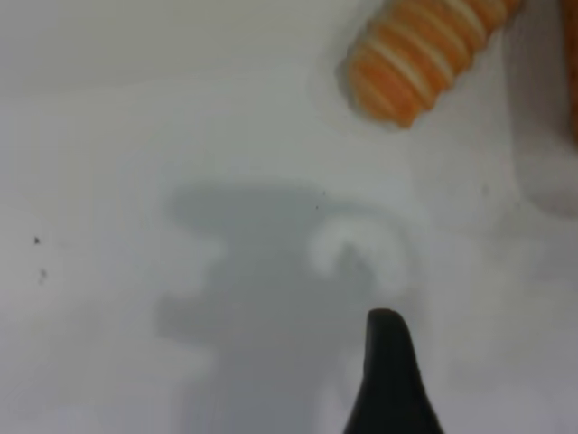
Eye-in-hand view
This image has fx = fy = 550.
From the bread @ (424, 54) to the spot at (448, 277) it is thirteen centimetres.
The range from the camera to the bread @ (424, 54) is thirty-one centimetres.
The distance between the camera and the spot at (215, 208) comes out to thirty-four centimetres.
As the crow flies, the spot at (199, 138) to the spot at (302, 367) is fifteen centimetres.
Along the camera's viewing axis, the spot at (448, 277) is thirty-five centimetres out.
